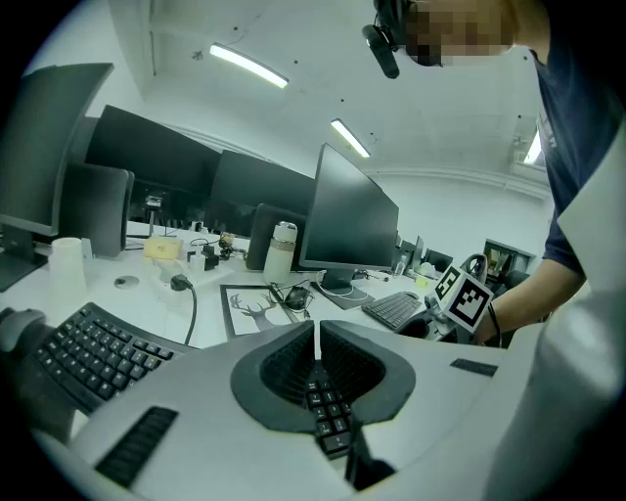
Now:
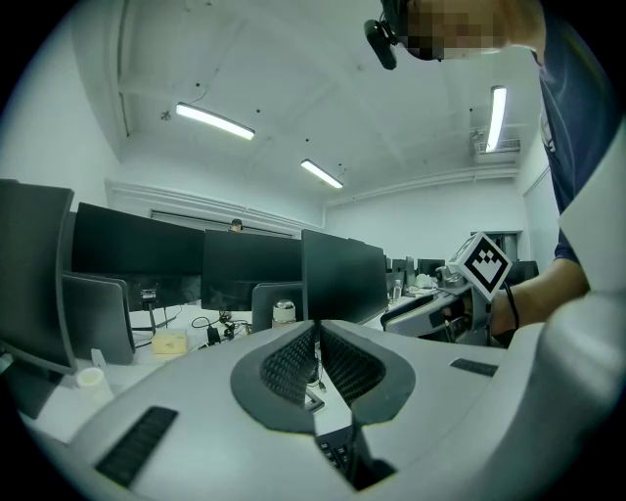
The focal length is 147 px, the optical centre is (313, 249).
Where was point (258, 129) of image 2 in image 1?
[292, 79]
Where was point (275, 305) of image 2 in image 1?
[277, 224]
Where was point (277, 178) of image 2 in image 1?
[302, 134]
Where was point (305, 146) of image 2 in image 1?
[338, 105]
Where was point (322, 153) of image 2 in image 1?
[355, 117]
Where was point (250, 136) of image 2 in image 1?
[283, 84]
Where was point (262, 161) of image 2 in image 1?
[290, 114]
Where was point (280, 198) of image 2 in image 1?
[302, 155]
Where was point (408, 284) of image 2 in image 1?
[412, 266]
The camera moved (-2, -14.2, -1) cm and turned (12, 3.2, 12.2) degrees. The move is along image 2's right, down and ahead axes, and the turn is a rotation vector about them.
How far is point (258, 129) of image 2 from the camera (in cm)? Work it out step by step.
Match in image 1: (292, 79)
Lens distortion: too large to triangulate
Depth by eye ≈ 224.5 cm
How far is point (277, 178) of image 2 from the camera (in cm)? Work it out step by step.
Match in image 1: (302, 134)
Lens distortion: too large to triangulate
Depth by eye ≈ 363.1 cm
